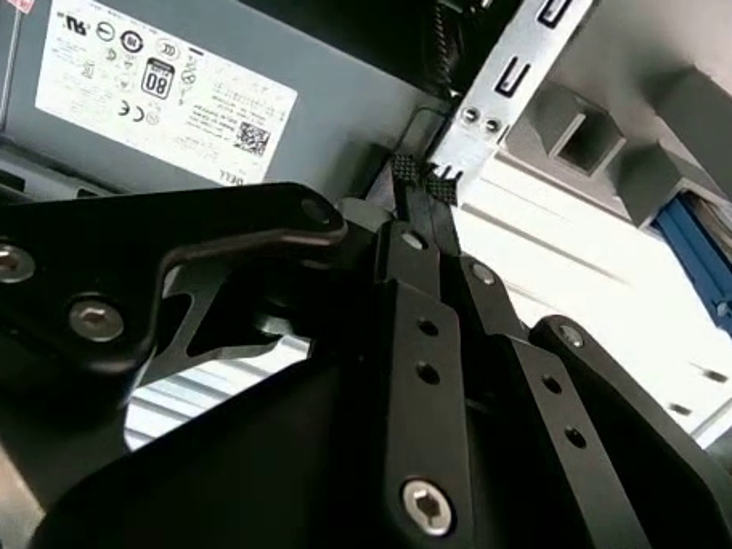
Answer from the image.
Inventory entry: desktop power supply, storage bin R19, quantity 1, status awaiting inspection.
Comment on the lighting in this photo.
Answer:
The lighting is uneven, with a very bright, washed-out area on the right and deep shadows on the black parts.
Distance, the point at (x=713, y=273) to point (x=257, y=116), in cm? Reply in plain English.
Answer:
The point at (x=713, y=273) and point (x=257, y=116) sit about 22.1 centimeters from each other.
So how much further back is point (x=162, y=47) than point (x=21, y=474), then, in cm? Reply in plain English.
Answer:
From the camera, point (x=162, y=47) is more distant than point (x=21, y=474) by 12.7 centimeters.
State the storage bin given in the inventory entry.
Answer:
Bin R19
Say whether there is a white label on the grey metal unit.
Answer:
Yes, there is.
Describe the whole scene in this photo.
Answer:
A black two-fingered gripper with exposed screws reaches toward a metal bracket with slots in it. Behind it is a grey metal unit with a white label carrying certification marks and a QR-style code. To the right are a bright white surface, grey box-like parts and a blue part at the edge.
